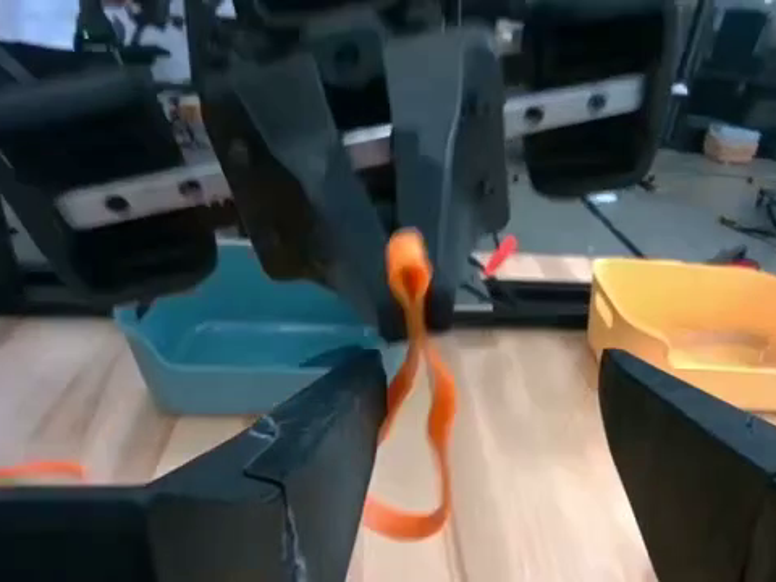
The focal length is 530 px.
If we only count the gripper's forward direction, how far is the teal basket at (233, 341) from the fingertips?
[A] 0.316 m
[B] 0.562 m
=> [A]
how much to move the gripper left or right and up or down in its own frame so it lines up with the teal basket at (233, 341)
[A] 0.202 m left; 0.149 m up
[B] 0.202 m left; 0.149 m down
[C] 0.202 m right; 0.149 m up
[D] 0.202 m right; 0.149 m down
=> [B]
